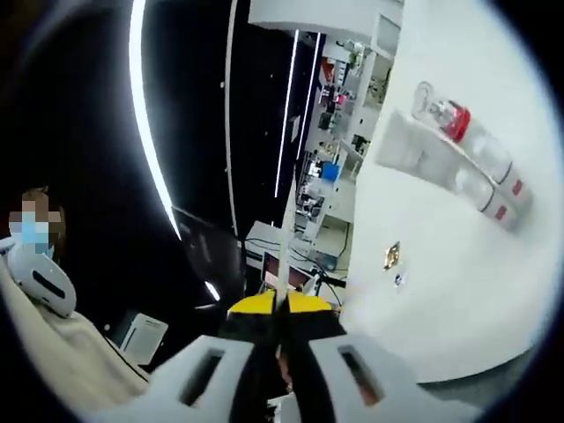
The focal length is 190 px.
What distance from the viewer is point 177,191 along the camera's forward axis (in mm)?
2425

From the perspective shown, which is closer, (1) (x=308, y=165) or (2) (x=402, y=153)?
(2) (x=402, y=153)

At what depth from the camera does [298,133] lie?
5.426 m

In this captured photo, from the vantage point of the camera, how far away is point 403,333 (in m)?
0.220

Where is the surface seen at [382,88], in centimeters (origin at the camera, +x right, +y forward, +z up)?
(234.4, 308.0, 279.0)

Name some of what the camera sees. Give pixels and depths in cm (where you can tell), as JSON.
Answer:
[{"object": "bottles", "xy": [467, 163]}, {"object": "thin card", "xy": [282, 264]}, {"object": "white tube", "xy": [414, 150], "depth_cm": 13.6}]

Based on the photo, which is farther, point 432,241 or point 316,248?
point 316,248

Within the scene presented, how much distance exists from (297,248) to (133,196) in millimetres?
3590

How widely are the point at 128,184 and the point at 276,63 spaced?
371.8 cm

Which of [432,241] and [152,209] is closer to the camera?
[432,241]

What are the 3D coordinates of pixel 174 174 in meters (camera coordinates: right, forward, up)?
(-1.483, 2.246, 0.492)

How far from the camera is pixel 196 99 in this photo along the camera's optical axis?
1995mm

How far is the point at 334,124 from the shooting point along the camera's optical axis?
14.692ft

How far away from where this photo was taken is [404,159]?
14.7 cm

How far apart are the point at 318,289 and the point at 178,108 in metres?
2.438

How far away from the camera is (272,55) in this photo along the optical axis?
2888 millimetres

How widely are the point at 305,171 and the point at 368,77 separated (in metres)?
4.199

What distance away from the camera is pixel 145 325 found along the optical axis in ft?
5.797
